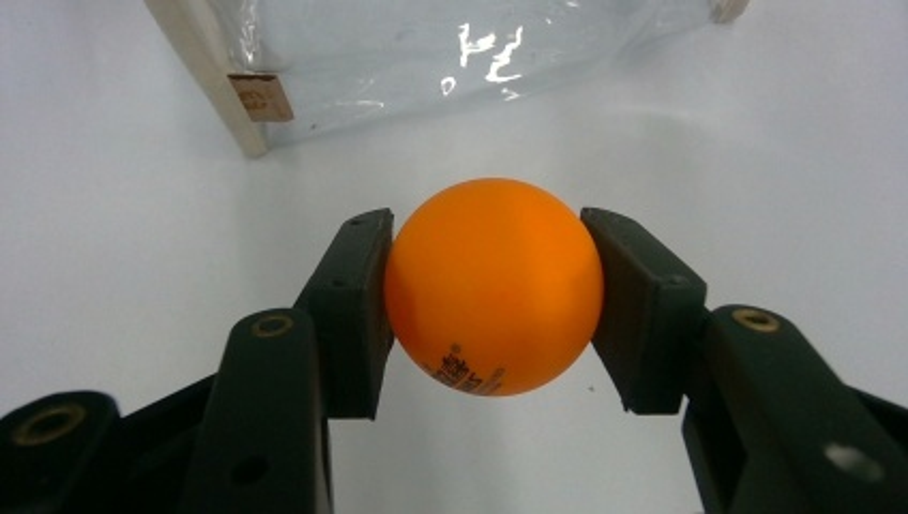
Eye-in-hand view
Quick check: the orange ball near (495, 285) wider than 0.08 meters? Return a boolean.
false

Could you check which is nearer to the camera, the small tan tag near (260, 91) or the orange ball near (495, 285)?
the orange ball

